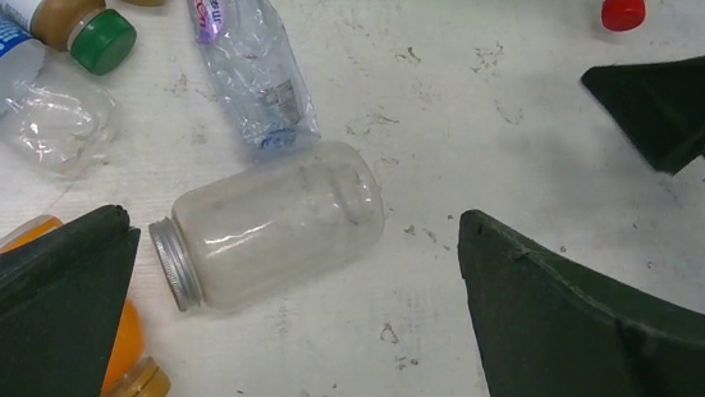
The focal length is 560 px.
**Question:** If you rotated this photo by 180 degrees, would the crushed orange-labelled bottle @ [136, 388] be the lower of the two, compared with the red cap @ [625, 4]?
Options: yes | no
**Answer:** no

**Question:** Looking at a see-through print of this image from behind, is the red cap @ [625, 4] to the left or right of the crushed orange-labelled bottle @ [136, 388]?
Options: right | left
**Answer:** left

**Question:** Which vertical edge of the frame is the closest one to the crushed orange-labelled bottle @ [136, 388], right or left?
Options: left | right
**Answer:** left

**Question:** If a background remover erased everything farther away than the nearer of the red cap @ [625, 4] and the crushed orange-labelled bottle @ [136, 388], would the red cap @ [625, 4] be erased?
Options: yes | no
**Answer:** yes

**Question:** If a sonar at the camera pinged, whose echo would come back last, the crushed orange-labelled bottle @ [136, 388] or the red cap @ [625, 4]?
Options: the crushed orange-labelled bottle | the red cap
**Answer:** the red cap

